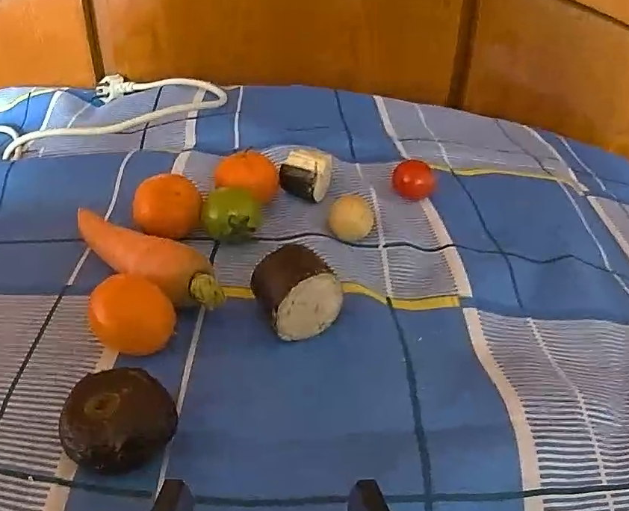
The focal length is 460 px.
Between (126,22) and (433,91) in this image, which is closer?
(126,22)

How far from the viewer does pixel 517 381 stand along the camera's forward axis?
0.608 feet

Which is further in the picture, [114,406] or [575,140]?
[575,140]

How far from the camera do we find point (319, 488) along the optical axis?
0.456 ft

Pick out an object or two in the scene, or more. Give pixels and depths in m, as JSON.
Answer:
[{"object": "red tomato", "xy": [411, 179], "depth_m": 0.298}, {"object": "green tomato", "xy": [231, 214], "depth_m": 0.242}, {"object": "small dark-and-white block", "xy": [306, 173], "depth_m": 0.280}, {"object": "carrot", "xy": [149, 256], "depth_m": 0.204}, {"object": "pale round fruit", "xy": [351, 217], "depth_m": 0.255}]

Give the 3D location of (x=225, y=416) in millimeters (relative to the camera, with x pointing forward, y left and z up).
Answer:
(162, 33, -60)

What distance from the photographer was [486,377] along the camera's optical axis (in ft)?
0.610

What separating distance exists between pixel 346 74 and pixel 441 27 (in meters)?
0.118

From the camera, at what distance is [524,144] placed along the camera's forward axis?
41.4 cm

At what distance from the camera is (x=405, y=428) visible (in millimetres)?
161

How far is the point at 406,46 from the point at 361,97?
8.8 cm

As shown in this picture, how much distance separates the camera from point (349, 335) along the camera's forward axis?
0.202 metres

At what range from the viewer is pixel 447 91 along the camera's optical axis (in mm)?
484

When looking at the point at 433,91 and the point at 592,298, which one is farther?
the point at 433,91

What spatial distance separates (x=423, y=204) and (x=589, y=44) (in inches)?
14.45

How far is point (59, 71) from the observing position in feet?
1.421

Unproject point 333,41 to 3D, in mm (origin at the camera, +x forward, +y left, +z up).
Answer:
(449, -24, 228)

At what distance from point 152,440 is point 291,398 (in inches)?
2.27
